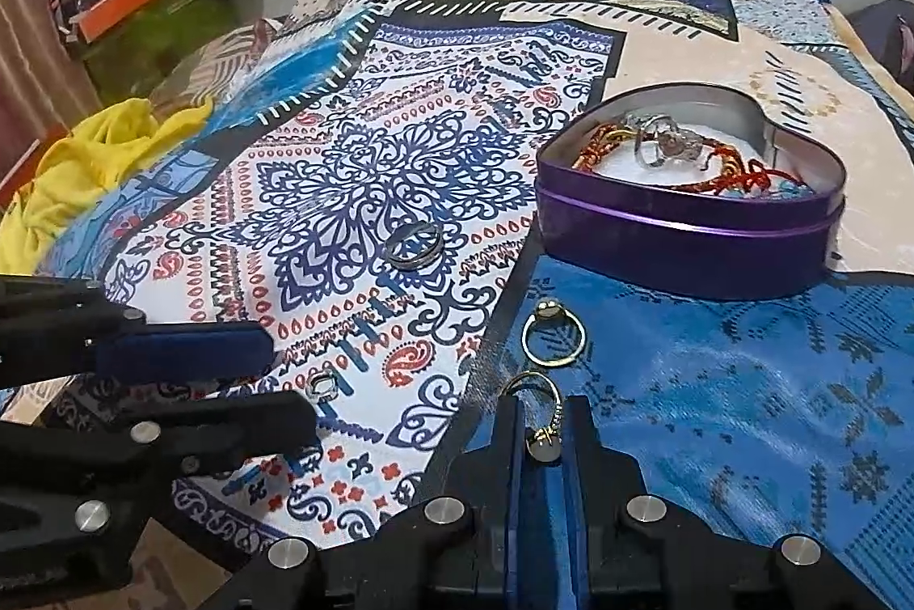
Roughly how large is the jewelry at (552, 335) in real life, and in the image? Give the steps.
Actual span ≈ 2.0 cm
Opposite edges: (531, 362), (572, 311)
Span in the image = √((572 - 531)² + (362 - 311)²) = 65 px
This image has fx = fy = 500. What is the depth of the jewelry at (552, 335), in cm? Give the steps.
Depth = focal length × actual span / span in the image = 500 × 2.0 / 65 = 15.4 cm
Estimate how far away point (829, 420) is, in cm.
10.6
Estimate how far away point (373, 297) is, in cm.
16.6
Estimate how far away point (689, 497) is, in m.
0.11
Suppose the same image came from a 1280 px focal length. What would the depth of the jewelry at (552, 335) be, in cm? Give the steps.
Depth = focal length × actual span / span in the image = 1280 × 2.0 / 65 = 39.4 cm
